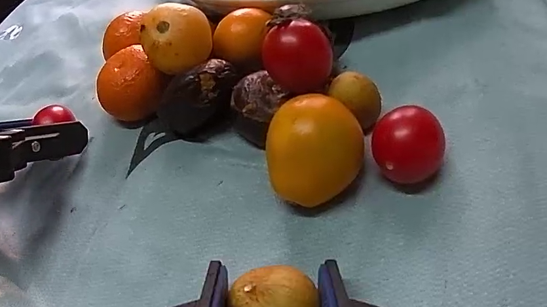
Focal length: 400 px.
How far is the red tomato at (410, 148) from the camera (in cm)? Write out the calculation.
Actual size ~ 2.8 cm
Endpoints: (389, 112), (428, 177)
Apparent size = sqrt((428 - 389)**2 + (177 - 112)**2) = 76 px
Depth = focal length * actual size / apparent size = 400 * 2.8 / 76 = 14.7 cm
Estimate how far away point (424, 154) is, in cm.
13.8
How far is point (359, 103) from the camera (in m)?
0.16
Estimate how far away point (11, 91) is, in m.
0.31
